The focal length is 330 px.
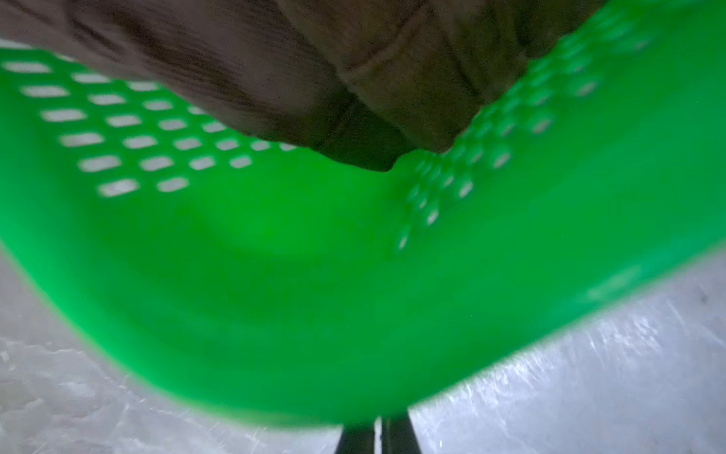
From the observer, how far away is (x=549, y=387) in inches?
5.73

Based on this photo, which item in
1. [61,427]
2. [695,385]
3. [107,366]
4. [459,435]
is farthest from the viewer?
[61,427]

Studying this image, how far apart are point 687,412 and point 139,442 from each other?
0.350 metres

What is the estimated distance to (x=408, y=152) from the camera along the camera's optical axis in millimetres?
123

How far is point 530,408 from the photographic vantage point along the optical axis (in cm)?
15.1

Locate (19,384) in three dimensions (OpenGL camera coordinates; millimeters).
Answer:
(-330, -140, -319)

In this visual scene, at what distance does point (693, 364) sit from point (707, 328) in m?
0.015

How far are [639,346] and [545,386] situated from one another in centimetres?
3.9

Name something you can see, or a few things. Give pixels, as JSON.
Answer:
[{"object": "basket", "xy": [296, 298]}, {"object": "pants", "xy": [246, 21]}]

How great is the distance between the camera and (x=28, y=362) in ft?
0.984

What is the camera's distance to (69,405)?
0.958 feet

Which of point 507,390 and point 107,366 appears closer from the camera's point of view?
point 507,390

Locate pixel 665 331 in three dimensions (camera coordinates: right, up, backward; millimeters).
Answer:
(114, -36, -125)

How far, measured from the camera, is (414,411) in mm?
172

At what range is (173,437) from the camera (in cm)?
24.9

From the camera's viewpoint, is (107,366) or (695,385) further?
(107,366)

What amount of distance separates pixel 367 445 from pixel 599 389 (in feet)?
0.395

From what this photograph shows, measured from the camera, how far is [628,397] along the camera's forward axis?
5.37 inches
